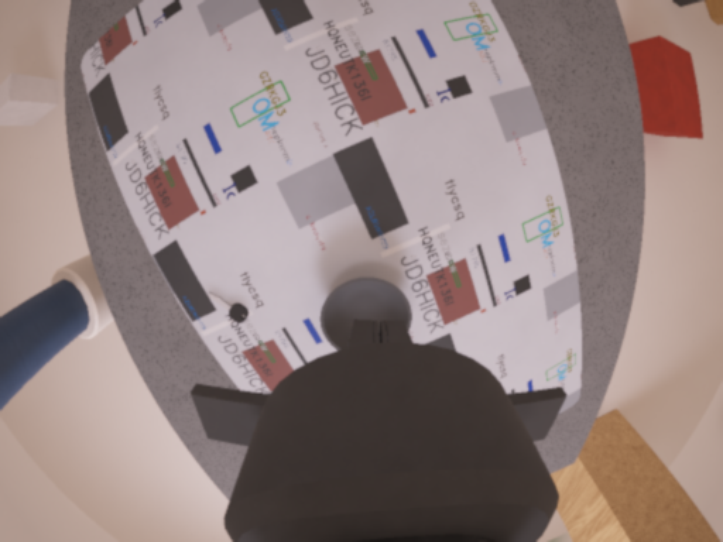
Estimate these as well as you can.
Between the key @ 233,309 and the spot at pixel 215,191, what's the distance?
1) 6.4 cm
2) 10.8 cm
2) 10.8 cm
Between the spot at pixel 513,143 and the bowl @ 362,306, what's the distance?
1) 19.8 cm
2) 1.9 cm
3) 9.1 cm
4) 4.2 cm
1) 19.8 cm
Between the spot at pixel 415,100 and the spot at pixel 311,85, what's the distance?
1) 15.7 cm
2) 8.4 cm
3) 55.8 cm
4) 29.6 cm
2) 8.4 cm
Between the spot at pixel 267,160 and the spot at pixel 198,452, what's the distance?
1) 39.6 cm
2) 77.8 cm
1) 39.6 cm
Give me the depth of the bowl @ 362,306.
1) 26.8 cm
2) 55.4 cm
1) 26.8 cm
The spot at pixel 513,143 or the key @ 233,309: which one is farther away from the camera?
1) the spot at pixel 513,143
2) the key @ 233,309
2) the key @ 233,309
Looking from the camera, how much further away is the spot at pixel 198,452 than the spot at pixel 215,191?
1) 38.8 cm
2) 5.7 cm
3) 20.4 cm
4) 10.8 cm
4) 10.8 cm
